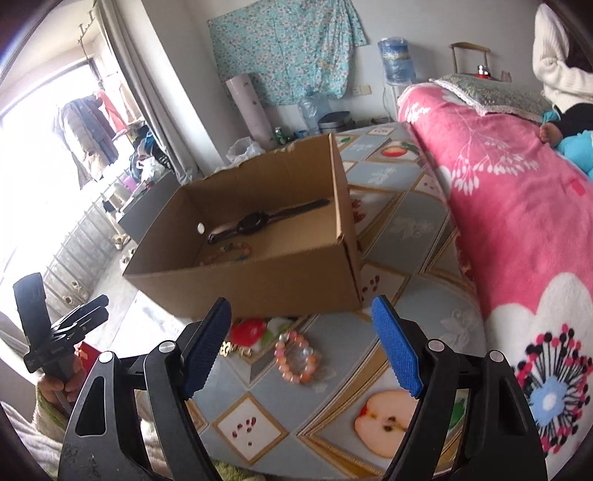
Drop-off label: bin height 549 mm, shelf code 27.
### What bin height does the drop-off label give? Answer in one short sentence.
The label gives a bin height of 549 mm.

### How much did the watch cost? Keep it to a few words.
Can't tell from the photo

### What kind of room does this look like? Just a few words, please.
A bedroom

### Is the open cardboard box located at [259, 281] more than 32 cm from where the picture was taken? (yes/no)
No.

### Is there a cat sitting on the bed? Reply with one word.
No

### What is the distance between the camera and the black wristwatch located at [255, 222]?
About 35.3 cm.

